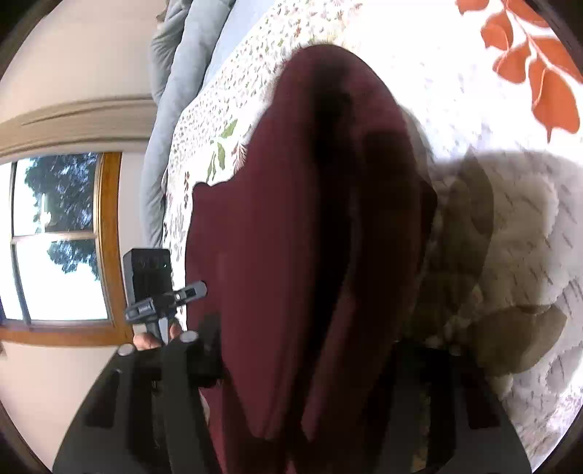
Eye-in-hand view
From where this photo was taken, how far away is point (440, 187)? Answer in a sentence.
The depth of point (440, 187) is 76 mm.
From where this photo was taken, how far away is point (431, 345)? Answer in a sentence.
The depth of point (431, 345) is 77 mm.
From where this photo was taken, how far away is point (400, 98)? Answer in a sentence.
The depth of point (400, 98) is 86 mm.
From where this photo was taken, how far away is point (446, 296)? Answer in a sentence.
The depth of point (446, 296) is 74 mm.
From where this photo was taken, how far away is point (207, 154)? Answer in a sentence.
The depth of point (207, 154) is 363 mm.
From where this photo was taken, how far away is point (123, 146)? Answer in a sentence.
The depth of point (123, 146) is 993 mm.
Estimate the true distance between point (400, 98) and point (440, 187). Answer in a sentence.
The distance of point (400, 98) from point (440, 187) is about 50 mm.
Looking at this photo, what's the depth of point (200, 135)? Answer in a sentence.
Point (200, 135) sits 409 mm from the camera.
